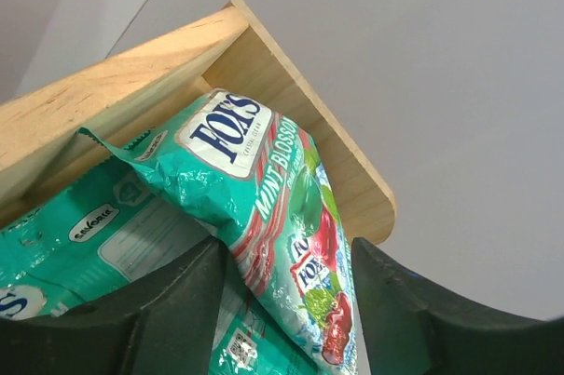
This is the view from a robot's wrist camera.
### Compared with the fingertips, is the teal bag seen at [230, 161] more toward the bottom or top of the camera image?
top

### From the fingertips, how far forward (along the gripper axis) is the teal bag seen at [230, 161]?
0.024m

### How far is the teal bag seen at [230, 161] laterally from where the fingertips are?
0.023m left

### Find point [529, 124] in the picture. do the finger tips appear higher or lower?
lower

